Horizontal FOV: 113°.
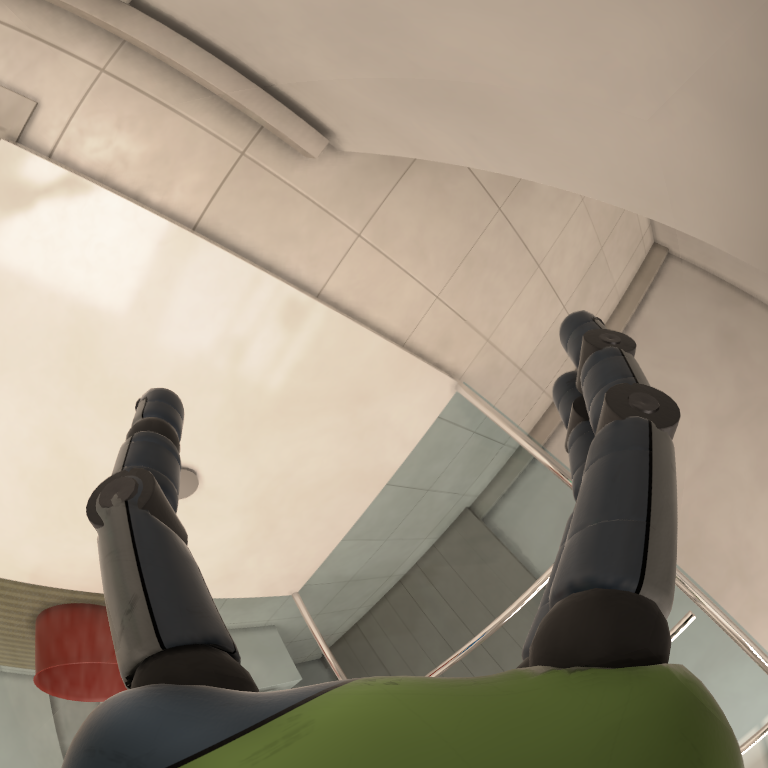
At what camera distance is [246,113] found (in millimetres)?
503

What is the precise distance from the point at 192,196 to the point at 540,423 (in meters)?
1.69

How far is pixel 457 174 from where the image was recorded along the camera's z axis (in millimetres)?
812

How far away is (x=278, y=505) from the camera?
1.03 meters

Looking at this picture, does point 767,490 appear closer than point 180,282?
No

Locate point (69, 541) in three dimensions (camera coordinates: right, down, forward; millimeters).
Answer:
(-785, 393, 693)

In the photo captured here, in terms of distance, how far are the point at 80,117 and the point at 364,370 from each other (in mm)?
804

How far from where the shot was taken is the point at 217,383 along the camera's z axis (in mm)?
737

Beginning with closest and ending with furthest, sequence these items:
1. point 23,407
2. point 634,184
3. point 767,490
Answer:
point 634,184 → point 23,407 → point 767,490

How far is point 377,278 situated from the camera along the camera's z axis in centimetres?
86.2

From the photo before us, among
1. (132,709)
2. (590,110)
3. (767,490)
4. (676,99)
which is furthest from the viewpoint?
(767,490)

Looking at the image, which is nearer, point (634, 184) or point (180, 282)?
point (634, 184)

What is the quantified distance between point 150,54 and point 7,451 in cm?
77.4

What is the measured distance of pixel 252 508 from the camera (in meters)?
0.98

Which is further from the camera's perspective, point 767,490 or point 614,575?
point 767,490

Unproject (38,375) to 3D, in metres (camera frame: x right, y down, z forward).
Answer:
(-0.620, -0.015, 0.506)

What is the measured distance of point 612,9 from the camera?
10.1cm

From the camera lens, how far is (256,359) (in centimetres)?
76.0

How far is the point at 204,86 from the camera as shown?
0.44 meters

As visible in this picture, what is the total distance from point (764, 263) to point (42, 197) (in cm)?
83.7

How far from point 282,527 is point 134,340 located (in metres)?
0.73

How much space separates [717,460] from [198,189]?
76.34 inches

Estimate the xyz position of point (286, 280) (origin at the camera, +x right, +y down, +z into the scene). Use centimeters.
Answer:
(-19.5, -20.7, 74.6)
